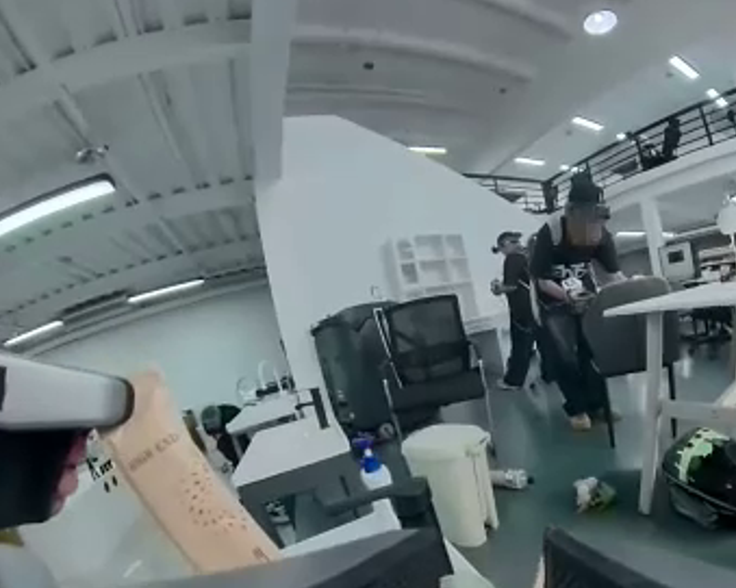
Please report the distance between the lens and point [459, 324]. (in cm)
198.9 cm.

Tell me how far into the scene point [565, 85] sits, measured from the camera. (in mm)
5443 mm.

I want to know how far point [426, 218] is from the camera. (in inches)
161.7 in.

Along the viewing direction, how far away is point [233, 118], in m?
2.543 m.

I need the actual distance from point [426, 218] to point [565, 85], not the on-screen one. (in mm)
4582 mm.

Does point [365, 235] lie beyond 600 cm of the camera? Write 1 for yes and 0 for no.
0

